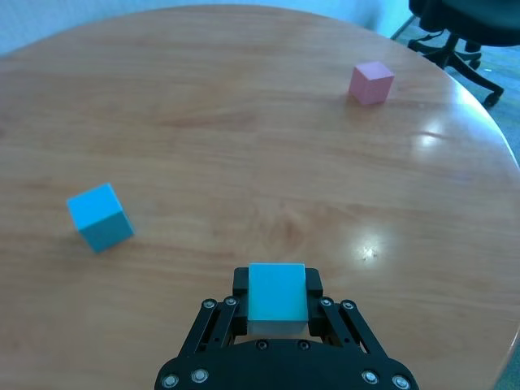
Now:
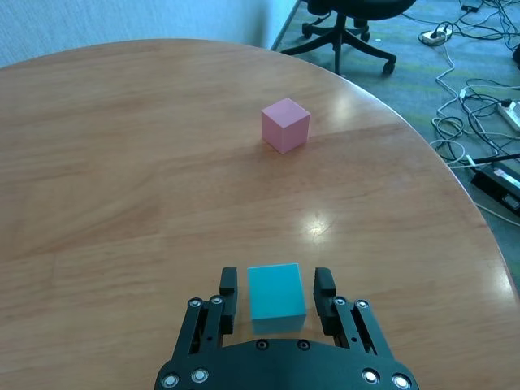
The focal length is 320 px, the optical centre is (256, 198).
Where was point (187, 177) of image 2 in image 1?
[281, 104]
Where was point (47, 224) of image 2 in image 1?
[175, 110]
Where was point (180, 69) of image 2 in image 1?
[293, 32]
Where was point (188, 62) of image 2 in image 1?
[301, 28]
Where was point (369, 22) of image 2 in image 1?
[483, 48]
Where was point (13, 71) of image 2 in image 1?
[166, 12]
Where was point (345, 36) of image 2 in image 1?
[452, 59]
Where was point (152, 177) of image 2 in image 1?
[255, 98]
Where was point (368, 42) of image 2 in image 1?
[476, 70]
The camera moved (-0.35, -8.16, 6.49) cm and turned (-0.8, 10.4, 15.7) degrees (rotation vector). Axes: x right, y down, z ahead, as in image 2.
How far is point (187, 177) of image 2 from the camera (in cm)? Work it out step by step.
Match in image 1: (281, 104)
Lens distortion: small
With the camera's turn undone = (281, 104) rotated by (0.8, -10.4, -15.7) degrees = (196, 103)
Parallax in y = 103 - 177 = -74 px
Pixels from centre = 103 - 198 = -95 px
Depth = (focal length * move down - pixels from centre * move ahead) / parallax = (320 * (-8.16) - (-95) * 6.49) / (-74) = (-2611.2 - (-616.55)) / (-74) = -1994.65 / (-74) = 27.0 cm
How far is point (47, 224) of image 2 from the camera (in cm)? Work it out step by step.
Match in image 1: (175, 110)
Lens distortion: small
With the camera's turn undone = (175, 110) rotated by (0.8, -10.4, -15.7) degrees = (86, 134)
Parallax in y = 134 - 224 = -90 px
Pixels from centre = 134 - 198 = -64 px
Depth = (focal length * move down - pixels from centre * move ahead) / parallax = (320 * (-8.16) - (-64) * 6.49) / (-90) = (-2611.2 - (-415.36)) / (-90) = -2195.84 / (-90) = 24.4 cm
